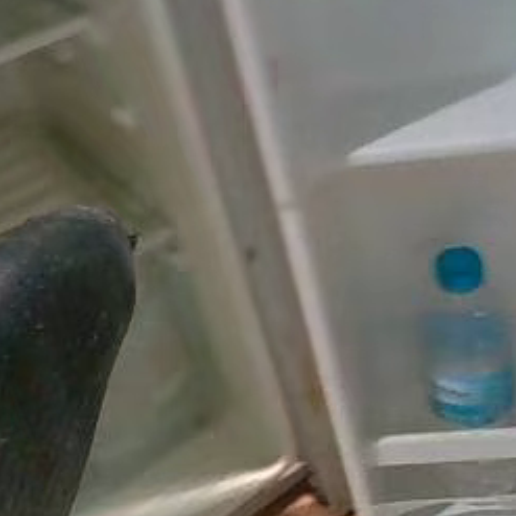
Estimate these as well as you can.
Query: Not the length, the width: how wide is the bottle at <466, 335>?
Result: roughly 5.6 cm
